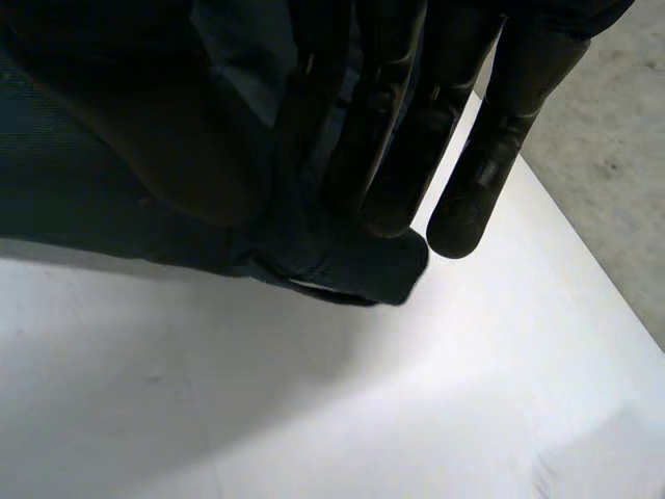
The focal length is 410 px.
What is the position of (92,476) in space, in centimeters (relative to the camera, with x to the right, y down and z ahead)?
(-6.2, 6.0, 10.6)

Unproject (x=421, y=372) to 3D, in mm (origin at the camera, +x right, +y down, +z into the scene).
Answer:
(45, 62, 199)

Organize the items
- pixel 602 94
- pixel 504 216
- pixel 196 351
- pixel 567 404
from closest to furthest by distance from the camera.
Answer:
pixel 196 351, pixel 567 404, pixel 504 216, pixel 602 94

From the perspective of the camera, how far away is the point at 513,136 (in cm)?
11.7

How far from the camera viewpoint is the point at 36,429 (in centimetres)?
10.4

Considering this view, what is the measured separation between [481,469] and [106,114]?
0.204 meters

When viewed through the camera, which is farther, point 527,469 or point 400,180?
point 527,469

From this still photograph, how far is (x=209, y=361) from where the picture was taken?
14.1 centimetres

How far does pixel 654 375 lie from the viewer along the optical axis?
40.5cm

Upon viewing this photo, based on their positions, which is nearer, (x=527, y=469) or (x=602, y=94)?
(x=527, y=469)

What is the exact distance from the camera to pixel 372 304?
0.664ft

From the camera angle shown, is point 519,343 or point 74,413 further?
point 519,343

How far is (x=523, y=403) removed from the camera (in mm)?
234

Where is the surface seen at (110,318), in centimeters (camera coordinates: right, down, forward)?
(-6.9, 2.3, 12.9)

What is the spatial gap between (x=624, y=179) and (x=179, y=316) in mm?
552

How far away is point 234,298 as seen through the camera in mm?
160

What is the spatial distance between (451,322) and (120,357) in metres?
0.175

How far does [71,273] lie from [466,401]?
0.603 ft

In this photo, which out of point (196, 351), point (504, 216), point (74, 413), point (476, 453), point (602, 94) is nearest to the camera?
point (74, 413)

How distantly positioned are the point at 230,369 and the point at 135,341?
0.108 ft

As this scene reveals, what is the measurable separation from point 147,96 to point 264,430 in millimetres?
113

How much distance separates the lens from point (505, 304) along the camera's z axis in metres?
0.289

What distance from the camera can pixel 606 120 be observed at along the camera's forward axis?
0.504 m
